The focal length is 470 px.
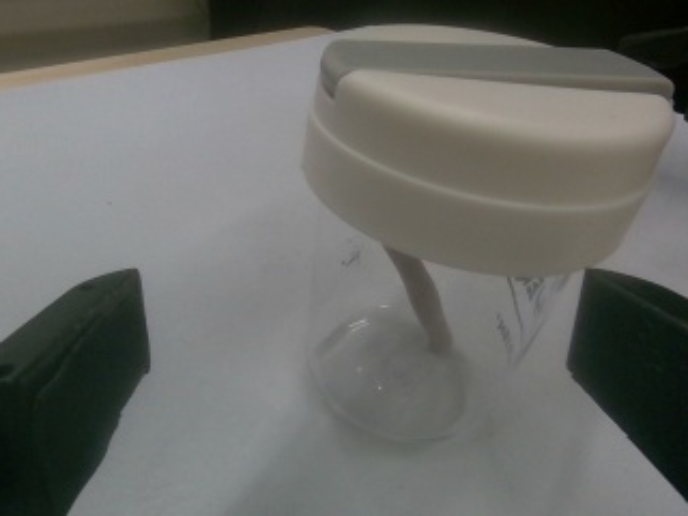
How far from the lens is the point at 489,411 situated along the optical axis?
177mm

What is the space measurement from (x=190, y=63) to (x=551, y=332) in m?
0.390

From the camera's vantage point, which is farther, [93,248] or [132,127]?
[132,127]

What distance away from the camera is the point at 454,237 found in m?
0.095

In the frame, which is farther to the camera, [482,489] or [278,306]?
[278,306]

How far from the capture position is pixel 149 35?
1.504 metres

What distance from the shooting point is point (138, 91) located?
0.369m

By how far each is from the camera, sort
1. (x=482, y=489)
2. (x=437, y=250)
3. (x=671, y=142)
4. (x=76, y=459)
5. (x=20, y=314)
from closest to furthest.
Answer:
1. (x=76, y=459)
2. (x=437, y=250)
3. (x=482, y=489)
4. (x=20, y=314)
5. (x=671, y=142)

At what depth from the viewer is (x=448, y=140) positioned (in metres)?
0.087

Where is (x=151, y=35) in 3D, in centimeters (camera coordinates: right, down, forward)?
(-64.4, -74.4, 150.8)

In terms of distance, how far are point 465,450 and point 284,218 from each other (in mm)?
150

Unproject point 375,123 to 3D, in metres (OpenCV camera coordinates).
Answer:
(0.006, -0.026, 0.093)

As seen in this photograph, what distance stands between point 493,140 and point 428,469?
118mm

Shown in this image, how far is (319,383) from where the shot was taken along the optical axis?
0.570 ft

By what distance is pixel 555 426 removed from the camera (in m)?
0.181

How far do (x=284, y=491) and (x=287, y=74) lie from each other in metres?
0.392

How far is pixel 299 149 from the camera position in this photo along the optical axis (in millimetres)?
328
